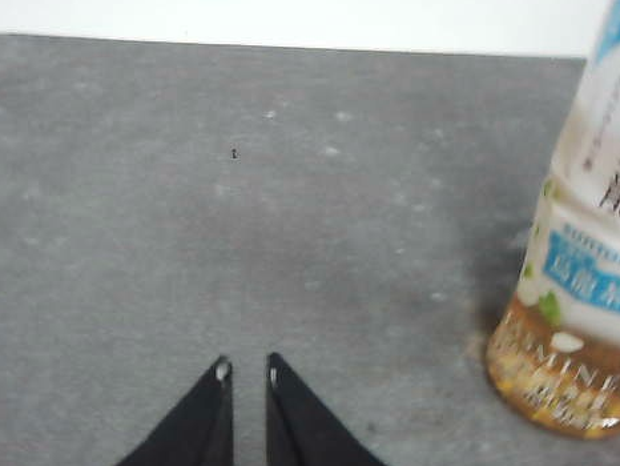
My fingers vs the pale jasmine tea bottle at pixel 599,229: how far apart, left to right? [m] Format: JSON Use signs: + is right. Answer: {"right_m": 0.116}
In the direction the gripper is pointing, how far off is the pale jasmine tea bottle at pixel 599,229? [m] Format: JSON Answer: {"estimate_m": 0.087}
